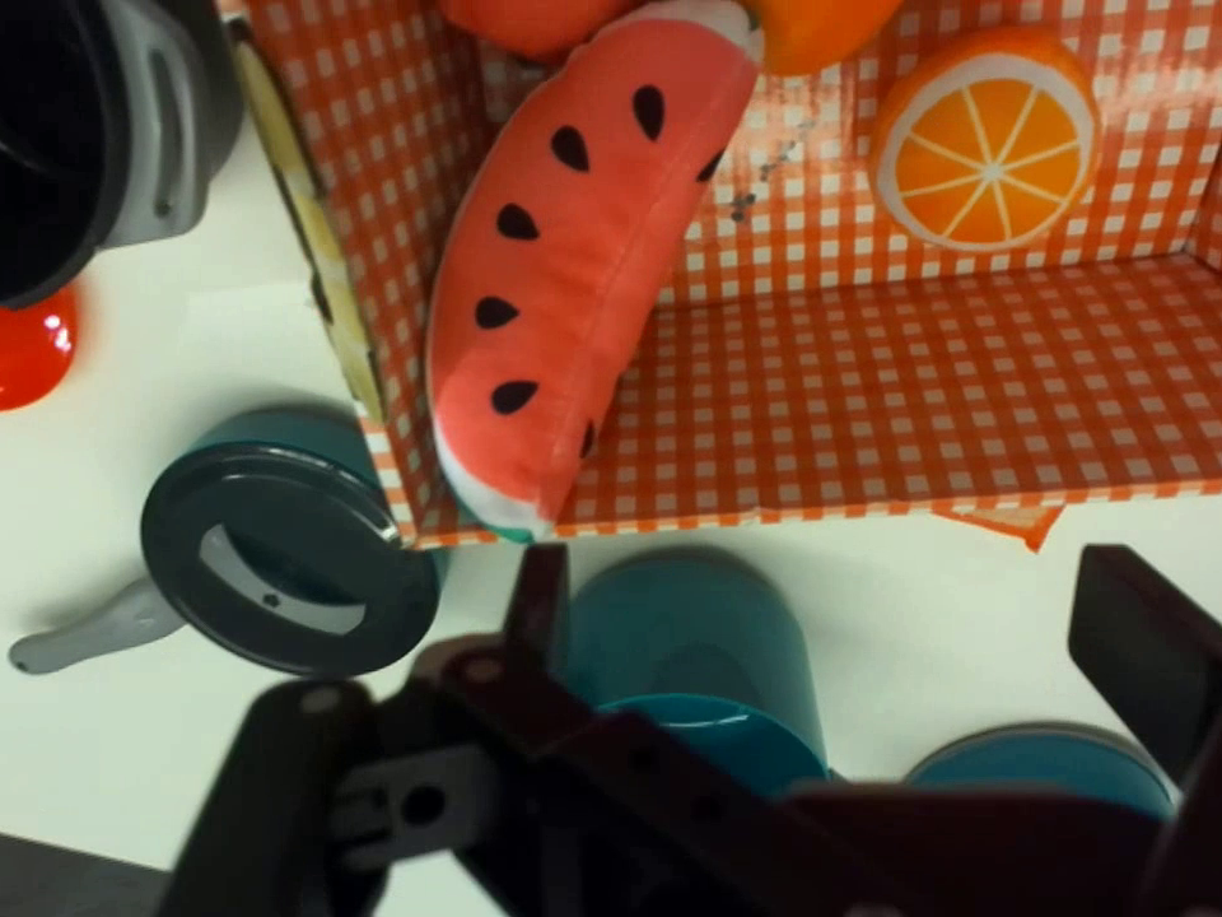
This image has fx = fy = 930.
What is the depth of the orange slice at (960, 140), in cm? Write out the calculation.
Actual span ≈ 5.2 cm
Opposite edges: (882, 140), (1097, 140)
Apparent span = 1097 − 882 = 215 px
Depth = focal length × actual span / apparent span = 930 × 5.2 / 215 = 22.5 cm
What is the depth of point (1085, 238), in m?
0.286
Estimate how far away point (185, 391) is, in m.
0.343
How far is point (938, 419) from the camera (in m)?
0.250
